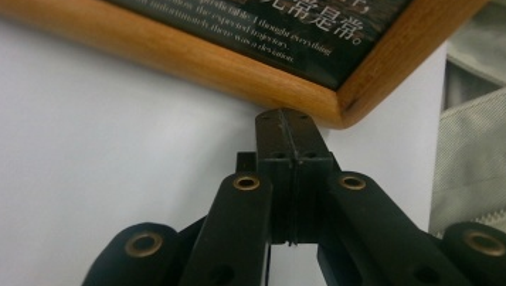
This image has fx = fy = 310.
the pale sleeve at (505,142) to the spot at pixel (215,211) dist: 158 millimeters
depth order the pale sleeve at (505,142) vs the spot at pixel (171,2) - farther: The pale sleeve at (505,142)
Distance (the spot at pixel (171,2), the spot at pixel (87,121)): 45 millimeters
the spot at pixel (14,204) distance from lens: 86 millimeters
